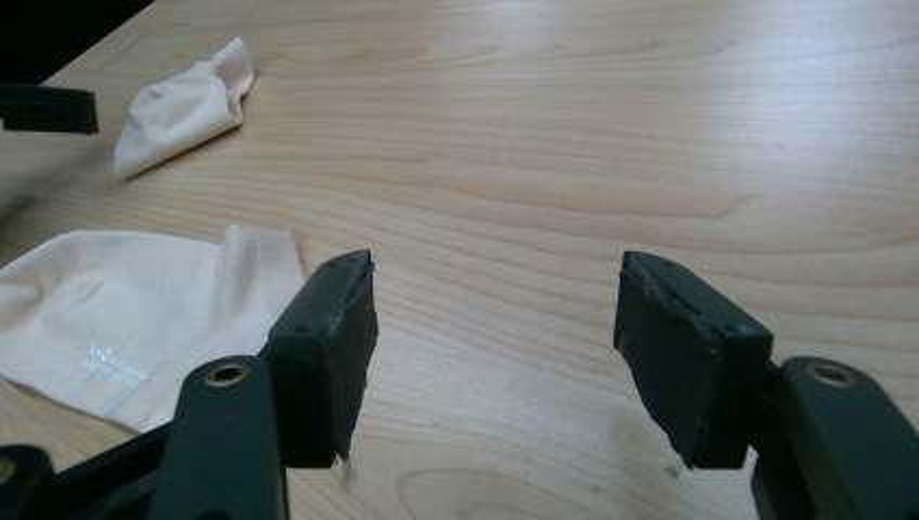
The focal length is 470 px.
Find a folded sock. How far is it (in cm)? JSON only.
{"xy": [178, 102], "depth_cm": 28.6}
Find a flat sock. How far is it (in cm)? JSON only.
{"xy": [120, 315], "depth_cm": 21.3}
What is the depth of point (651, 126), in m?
0.20
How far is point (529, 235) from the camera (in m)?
0.18
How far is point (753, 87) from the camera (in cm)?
19.4
